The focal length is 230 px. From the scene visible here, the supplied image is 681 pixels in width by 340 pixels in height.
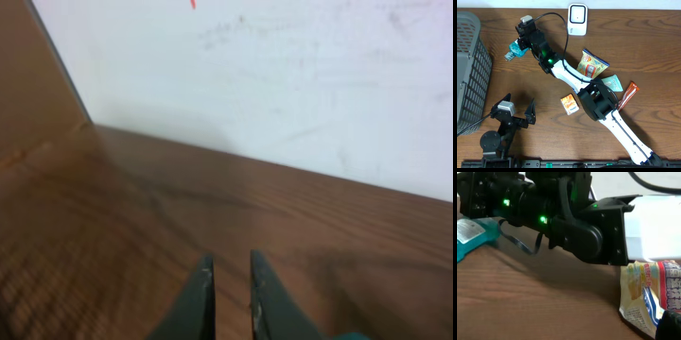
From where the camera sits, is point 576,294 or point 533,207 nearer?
point 533,207

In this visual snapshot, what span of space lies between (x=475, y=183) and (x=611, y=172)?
0.452 meters

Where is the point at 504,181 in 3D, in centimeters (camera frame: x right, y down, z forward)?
(-8.5, -9.9, 29.3)

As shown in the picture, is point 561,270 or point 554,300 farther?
point 561,270

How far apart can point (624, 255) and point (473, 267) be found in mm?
244

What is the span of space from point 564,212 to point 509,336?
0.533 feet

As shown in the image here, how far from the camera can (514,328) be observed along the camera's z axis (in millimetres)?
290

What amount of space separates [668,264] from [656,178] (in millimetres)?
430

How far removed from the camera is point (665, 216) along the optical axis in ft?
0.677

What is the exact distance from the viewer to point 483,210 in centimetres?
30.7

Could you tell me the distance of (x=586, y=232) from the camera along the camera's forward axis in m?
0.224

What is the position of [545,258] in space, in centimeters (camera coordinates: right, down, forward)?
(-4.4, 0.5, 42.6)

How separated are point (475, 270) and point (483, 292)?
0.049 meters

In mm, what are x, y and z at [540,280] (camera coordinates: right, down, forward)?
(-47, 39, 375)

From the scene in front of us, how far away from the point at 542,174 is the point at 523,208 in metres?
0.050

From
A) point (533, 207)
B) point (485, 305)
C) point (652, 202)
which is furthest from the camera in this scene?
point (485, 305)

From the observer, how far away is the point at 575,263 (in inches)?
17.27

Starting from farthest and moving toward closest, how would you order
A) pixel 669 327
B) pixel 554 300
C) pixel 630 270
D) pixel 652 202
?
pixel 630 270 > pixel 554 300 > pixel 652 202 > pixel 669 327

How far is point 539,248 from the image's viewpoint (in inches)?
16.48

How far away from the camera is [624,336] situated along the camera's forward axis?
327 millimetres

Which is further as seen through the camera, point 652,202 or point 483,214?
point 483,214

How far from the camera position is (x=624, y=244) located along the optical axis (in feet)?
0.735

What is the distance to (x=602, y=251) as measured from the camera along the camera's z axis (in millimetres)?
237
